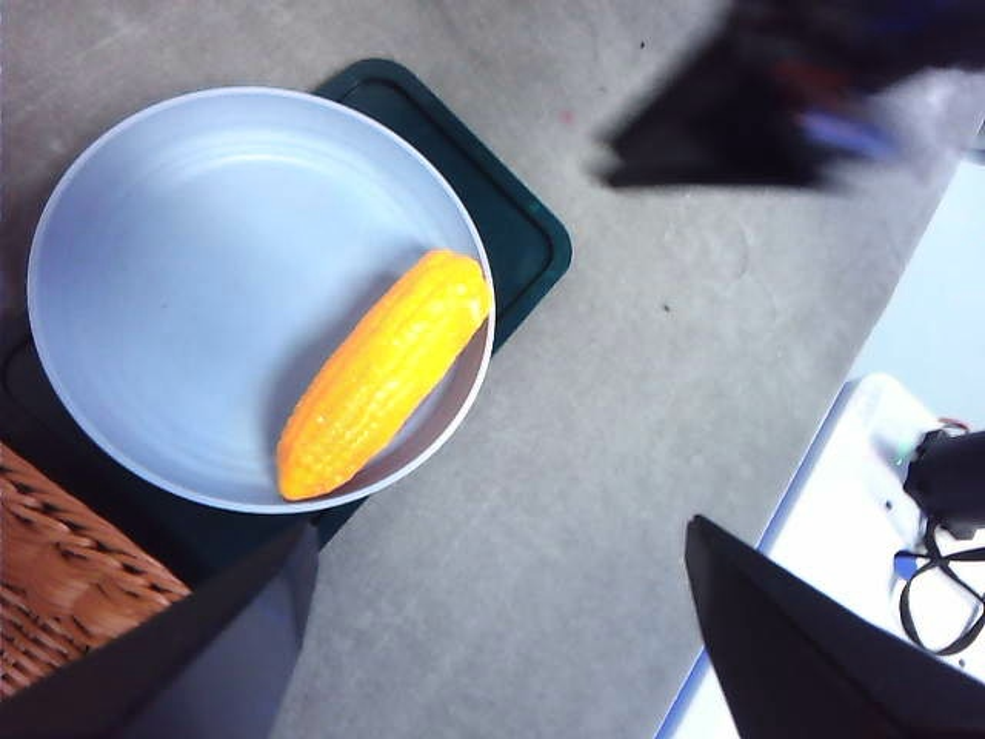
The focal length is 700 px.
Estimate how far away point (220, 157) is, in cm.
34.4
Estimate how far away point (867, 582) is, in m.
0.431
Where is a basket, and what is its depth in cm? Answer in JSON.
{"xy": [77, 584], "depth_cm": 25.5}
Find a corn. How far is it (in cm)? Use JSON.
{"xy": [397, 353], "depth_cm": 30.4}
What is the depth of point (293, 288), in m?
0.347
